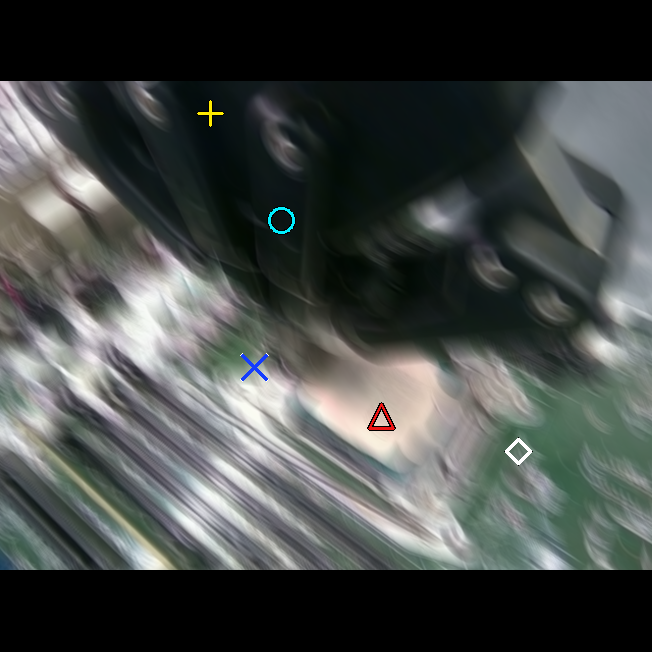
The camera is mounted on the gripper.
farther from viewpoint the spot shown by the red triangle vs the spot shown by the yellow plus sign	the spot shown by the red triangle
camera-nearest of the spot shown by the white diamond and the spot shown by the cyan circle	the spot shown by the cyan circle
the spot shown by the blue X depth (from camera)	0.161m
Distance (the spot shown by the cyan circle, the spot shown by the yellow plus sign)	0.022m
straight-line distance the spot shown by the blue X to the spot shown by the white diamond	0.104m
